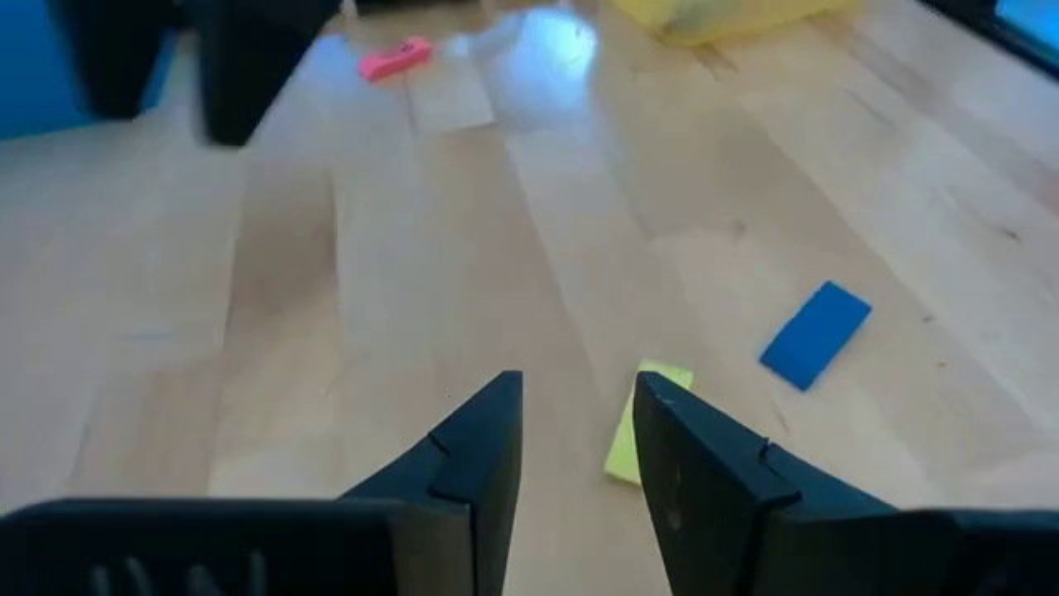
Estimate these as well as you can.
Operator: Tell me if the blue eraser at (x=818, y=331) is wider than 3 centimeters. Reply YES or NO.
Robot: NO
